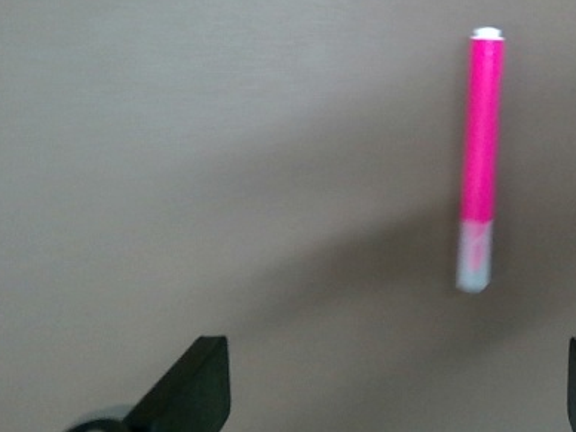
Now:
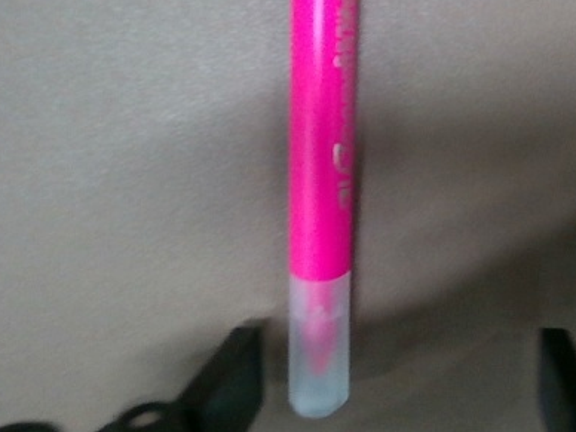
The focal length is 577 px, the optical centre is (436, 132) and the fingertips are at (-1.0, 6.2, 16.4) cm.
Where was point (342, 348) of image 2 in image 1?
[487, 259]
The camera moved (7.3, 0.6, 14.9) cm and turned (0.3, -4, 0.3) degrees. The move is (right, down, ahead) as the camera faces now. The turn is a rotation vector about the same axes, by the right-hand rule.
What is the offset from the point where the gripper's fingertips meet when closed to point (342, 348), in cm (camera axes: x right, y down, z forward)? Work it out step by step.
Match in image 1: (487, 259)
Lens distortion: small
Corrected for the turn = (487, 259) rotated by (-0.3, 4, -0.3) degrees = (529, 263)
Disparity in x = 529 - 342 = 187 px
Pixels from centre = 529 - 436 = 93 px
Depth = (focal length * move right - pixels from centre * move ahead) / disparity = (577 * 7.3 - 93 * 14.9) / 187 = (4212.1 - 1385.7) / 187 = 2826.4 / 187 = 15.1 cm
Right of the camera = (x - centre x) * depth / focal length = (342 - 436) * 15.1 / 577 = -2.5 cm
Down from the camera = (y - centre y) * depth / focal length = (348 - 132) * 15.1 / 577 = 5.7 cm
Offset = (right, down, depth) - fingertips = (-2.5, 5.7, 15.1) - (-1.0, 6.2, 16.4) = (-1.5, -0.5, -1.3) cm
Is that point where the fingertips would close? yes
